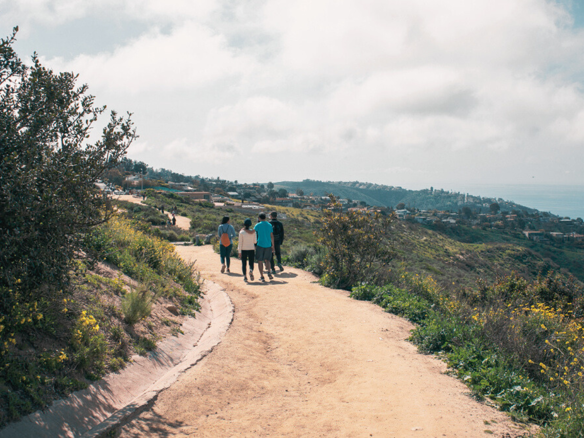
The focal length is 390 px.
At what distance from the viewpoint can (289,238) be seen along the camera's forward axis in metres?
29.3

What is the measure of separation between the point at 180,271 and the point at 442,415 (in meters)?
6.31

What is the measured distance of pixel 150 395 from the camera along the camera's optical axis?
4.06 metres

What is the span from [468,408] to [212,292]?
6.33m

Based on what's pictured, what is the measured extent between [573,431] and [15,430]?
4.27m

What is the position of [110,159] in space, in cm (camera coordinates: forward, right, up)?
(401, -182, 60)

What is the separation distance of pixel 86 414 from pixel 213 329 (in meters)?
3.14

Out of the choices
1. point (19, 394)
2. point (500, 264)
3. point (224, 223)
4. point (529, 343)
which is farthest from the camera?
point (500, 264)

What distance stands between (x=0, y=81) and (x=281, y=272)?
8.88 metres

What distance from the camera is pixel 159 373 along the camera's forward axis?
471cm

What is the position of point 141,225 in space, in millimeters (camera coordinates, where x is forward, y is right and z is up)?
(14213, -5362, -231)

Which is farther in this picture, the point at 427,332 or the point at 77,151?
the point at 427,332

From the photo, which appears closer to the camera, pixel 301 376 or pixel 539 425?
pixel 539 425

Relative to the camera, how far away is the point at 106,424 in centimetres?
342

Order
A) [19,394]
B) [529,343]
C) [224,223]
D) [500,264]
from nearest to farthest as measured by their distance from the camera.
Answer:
[19,394]
[529,343]
[224,223]
[500,264]

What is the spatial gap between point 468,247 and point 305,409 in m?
72.0

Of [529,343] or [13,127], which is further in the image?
[529,343]

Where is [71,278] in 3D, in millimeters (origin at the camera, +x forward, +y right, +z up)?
(4047, -2238, -604)

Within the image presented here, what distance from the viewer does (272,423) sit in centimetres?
382

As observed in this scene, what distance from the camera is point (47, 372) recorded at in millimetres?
3662

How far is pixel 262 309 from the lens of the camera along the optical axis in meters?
7.81

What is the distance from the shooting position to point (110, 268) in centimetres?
691

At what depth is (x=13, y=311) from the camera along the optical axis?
144 inches
